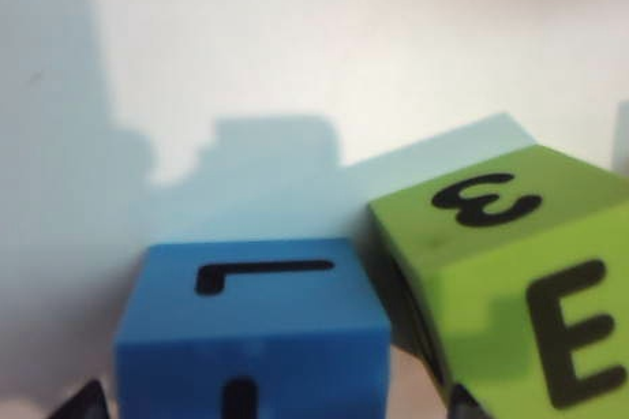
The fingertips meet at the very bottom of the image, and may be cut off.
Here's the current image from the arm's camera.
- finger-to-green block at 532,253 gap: 5.5 cm
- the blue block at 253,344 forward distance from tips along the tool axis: 1.8 cm
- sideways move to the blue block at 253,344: left: 0.6 cm
